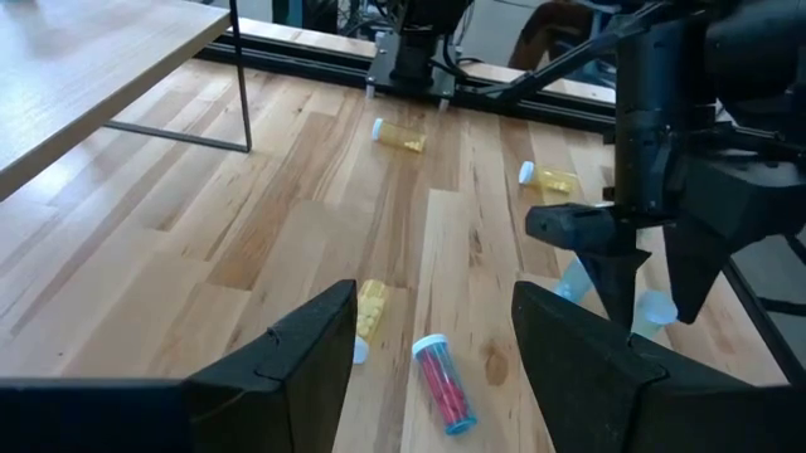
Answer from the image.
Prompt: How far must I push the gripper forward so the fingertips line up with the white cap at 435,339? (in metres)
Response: 0.147 metres.

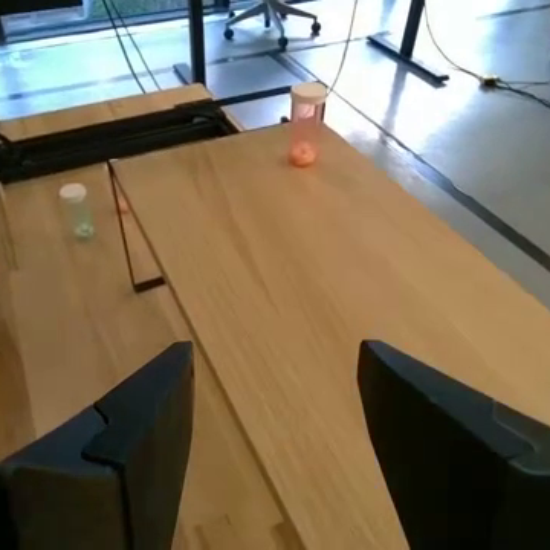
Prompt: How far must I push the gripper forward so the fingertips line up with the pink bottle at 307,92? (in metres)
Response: 0.293 metres.

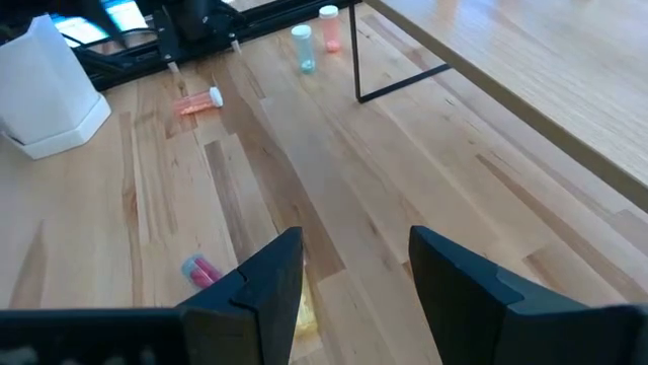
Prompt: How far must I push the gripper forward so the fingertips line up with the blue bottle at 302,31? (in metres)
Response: 0.392 metres.

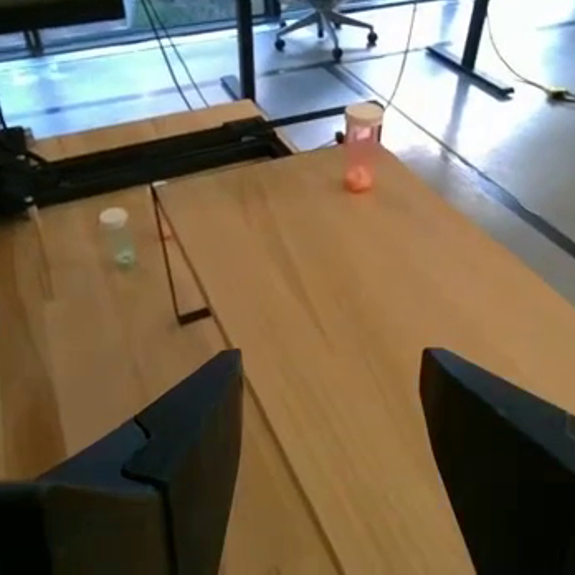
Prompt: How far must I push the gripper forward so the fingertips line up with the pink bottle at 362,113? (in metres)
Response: 0.296 metres.

